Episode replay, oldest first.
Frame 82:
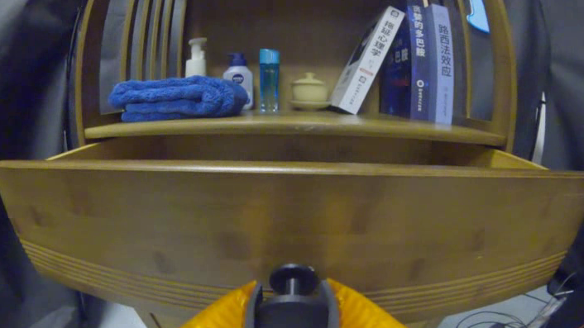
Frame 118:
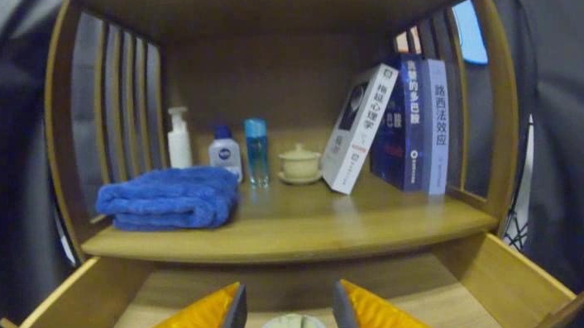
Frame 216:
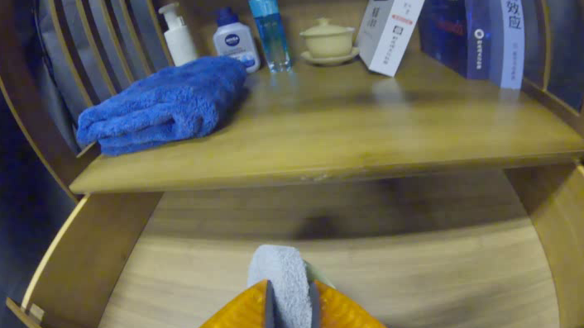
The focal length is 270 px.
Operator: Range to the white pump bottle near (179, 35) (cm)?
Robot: Around 37.0cm
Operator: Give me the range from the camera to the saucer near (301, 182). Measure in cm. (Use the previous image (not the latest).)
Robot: Around 49.3cm
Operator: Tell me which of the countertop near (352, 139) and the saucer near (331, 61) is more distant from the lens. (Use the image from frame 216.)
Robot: The saucer
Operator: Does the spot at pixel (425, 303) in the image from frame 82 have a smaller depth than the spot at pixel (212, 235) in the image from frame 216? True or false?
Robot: True
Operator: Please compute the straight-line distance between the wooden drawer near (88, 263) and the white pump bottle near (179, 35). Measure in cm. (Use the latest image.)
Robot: Around 39.8cm
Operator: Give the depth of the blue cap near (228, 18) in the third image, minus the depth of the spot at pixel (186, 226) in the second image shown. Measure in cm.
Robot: 5.7cm
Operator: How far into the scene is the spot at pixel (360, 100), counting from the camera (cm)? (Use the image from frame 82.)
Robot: Around 42.7cm
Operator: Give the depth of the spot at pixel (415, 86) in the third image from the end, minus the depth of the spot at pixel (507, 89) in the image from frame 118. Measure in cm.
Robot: 16.7cm
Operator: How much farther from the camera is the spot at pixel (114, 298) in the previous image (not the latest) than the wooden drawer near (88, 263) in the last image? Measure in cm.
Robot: 3.7cm
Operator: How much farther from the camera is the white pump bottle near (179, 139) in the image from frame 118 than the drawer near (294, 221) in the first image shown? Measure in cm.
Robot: 36.4cm
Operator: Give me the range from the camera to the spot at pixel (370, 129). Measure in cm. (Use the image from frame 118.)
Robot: Around 41.5cm
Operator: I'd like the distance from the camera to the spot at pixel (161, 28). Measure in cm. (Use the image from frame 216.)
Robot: Around 40.1cm
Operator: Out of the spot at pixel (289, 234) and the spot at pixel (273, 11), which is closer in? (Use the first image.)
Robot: The spot at pixel (289, 234)
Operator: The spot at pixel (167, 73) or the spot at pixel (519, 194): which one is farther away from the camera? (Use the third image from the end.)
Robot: The spot at pixel (167, 73)
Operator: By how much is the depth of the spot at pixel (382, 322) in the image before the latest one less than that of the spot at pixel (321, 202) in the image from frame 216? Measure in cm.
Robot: 21.1cm
